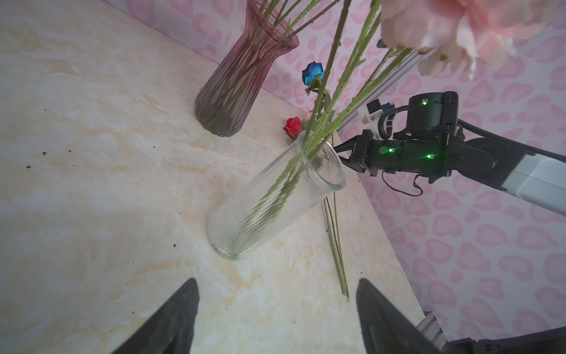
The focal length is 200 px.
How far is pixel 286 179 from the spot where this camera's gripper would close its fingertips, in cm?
11.6

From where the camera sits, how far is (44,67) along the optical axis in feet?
0.88

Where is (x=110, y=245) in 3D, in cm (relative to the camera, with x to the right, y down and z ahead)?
(-18.3, 7.1, 22.0)

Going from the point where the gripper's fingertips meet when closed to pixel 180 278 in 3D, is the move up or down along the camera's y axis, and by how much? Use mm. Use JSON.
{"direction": "down", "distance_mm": 67}

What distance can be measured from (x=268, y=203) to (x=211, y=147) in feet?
0.71

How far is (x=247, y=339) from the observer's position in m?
0.26

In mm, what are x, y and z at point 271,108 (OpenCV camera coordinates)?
(-11, -202, 623)

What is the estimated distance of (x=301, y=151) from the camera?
18.2 cm

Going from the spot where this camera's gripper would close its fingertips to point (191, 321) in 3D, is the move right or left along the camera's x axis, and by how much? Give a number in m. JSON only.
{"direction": "left", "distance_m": 0.036}

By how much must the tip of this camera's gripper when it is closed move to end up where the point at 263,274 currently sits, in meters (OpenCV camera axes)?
(-0.018, 0.096, 0.226)

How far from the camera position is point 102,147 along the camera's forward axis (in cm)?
26.5

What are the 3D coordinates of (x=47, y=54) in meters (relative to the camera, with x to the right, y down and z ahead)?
(-0.322, -0.163, 0.279)

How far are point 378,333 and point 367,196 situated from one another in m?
0.74

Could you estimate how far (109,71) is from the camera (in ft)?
1.08

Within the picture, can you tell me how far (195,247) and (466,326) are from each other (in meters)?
0.78

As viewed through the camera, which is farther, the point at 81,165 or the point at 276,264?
the point at 276,264

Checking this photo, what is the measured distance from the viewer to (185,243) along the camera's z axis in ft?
0.89

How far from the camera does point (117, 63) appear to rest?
13.64 inches

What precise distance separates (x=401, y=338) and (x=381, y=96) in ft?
3.08

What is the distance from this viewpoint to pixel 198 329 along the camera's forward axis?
232 millimetres

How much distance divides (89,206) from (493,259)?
0.89m

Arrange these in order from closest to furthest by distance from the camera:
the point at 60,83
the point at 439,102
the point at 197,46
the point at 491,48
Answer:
the point at 491,48
the point at 60,83
the point at 439,102
the point at 197,46

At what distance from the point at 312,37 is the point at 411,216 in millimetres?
649

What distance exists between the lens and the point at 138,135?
0.997ft

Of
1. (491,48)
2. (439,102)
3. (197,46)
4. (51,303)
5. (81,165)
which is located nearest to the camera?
(491,48)

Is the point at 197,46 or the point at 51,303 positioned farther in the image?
the point at 197,46

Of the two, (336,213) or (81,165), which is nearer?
(81,165)
